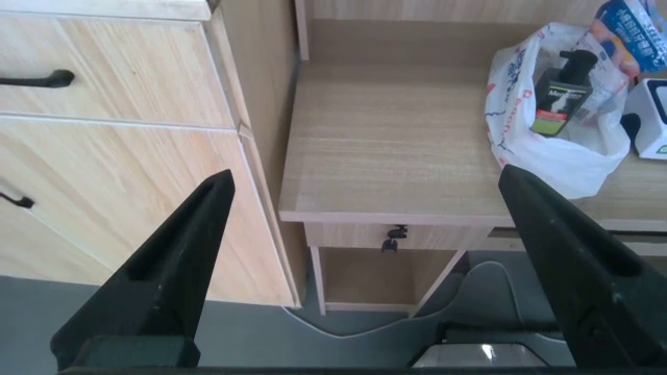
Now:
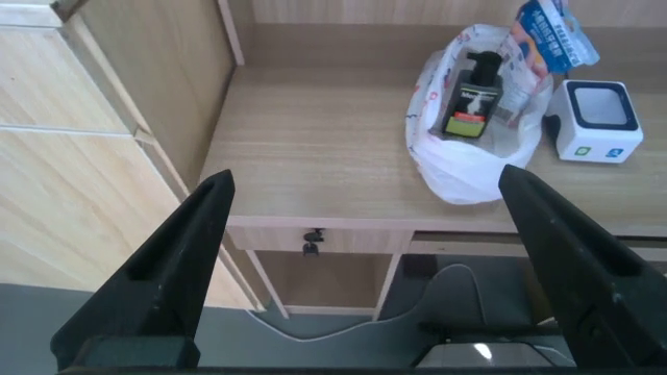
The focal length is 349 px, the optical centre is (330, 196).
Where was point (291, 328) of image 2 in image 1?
[327, 325]
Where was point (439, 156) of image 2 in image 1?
[537, 154]
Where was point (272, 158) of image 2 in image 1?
[353, 155]
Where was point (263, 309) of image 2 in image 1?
[299, 306]
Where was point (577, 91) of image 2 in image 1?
[659, 89]
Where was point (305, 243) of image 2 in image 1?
[386, 239]
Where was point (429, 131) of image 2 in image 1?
[530, 129]
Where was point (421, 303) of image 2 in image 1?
[456, 300]
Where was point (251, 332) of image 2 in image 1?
[288, 329]
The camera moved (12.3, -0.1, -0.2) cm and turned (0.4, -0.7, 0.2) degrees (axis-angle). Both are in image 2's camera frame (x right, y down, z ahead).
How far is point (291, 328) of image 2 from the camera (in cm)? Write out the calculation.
In image 1: (327, 325)
Lens distortion: small
With the camera's turn undone = (327, 325) rotated by (-0.4, 0.7, -0.2) degrees = (332, 328)
Disparity in x = 332 - 291 = 41 px
Pixels from centre = 332 - 330 = 2 px
Depth = (focal length * move right - pixels from centre * move ahead) / disparity = (349 * 12.3 - 2 * (-0.2)) / 41 = (4292.7 - (-0.4)) / 41 = 4293.1 / 41 = 104.7 cm
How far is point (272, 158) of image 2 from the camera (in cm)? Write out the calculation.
In image 1: (353, 155)
Lens distortion: small
With the camera's turn undone = (353, 155) rotated by (-0.4, 0.7, -0.2) degrees = (357, 157)
Disparity in x = 357 - 272 = 85 px
Pixels from centre = 357 - 330 = 27 px
Depth = (focal length * move right - pixels from centre * move ahead) / disparity = (349 * 12.3 - 27 * (-0.2)) / 85 = (4292.7 - (-5.4)) / 85 = 4298.1 / 85 = 50.6 cm
